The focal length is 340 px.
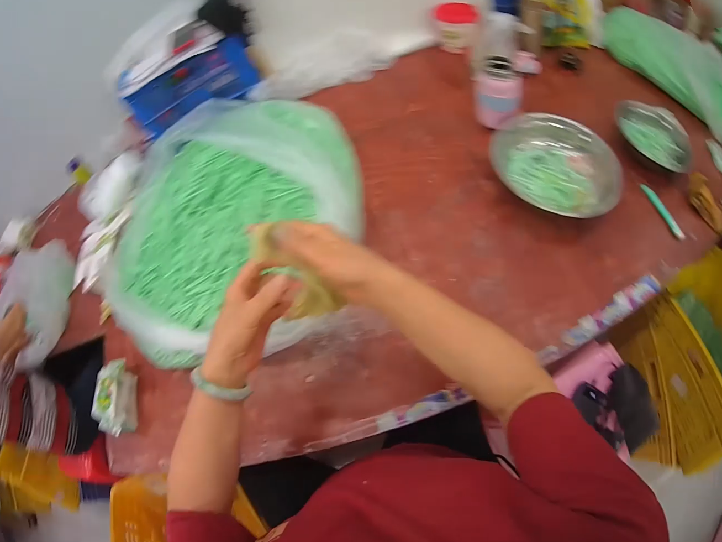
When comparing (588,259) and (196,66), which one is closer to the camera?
(588,259)

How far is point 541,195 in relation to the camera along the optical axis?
523mm

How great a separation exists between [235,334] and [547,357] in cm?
41.8

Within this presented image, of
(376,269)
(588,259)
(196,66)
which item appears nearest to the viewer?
(376,269)

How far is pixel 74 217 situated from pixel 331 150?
4.584 ft

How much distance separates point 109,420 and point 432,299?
0.634 metres

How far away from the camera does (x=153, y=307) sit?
528 mm

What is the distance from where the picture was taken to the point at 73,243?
1166mm

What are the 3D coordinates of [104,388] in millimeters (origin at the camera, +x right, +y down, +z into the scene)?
(-503, 243, 501)

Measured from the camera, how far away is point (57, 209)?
3.739 ft

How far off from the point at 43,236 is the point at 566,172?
2064mm

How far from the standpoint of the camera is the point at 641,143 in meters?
0.518

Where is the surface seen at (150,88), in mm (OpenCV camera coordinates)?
(-512, -446, 622)

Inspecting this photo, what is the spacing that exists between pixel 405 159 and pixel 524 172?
0.237 metres

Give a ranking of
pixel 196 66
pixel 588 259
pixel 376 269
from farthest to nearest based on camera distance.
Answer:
pixel 196 66, pixel 588 259, pixel 376 269

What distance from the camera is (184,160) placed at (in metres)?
0.652

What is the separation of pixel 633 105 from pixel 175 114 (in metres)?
1.142

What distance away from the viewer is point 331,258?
335mm

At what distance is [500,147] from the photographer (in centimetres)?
53.0

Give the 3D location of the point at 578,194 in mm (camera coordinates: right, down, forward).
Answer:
(397, -131, 509)

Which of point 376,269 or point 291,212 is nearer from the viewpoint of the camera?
point 376,269

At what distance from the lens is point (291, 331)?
48.9 cm
